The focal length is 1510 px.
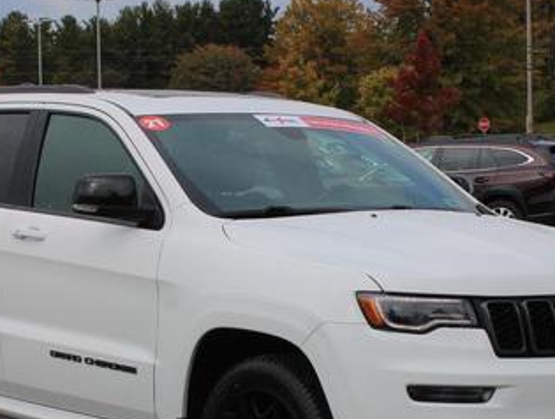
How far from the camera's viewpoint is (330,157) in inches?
259

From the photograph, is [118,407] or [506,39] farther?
[506,39]

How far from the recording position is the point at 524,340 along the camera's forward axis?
5.10m

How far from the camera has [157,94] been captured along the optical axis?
694 cm

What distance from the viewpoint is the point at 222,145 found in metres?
6.40

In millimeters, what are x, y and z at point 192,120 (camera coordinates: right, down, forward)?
(-364, -383, 6495)

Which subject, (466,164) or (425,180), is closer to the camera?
(425,180)

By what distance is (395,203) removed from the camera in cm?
639

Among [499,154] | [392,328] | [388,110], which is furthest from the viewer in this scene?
[388,110]

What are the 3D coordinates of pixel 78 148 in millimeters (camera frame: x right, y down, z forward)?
(-870, -266, 6582)

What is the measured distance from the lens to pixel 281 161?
6383mm

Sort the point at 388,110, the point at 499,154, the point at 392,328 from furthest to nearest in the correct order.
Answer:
the point at 388,110 > the point at 499,154 > the point at 392,328

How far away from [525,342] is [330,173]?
162 cm

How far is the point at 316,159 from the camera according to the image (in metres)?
6.50

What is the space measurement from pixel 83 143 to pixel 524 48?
5784 cm

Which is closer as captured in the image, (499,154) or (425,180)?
(425,180)

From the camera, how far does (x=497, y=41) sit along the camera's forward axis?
6010cm

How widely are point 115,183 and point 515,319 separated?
1711 millimetres

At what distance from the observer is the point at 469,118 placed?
201 ft

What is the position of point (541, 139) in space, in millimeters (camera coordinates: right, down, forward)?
(4497, -1184, 25722)

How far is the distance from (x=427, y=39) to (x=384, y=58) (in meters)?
17.5

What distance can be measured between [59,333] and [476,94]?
54996mm

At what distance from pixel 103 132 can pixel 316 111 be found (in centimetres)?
111
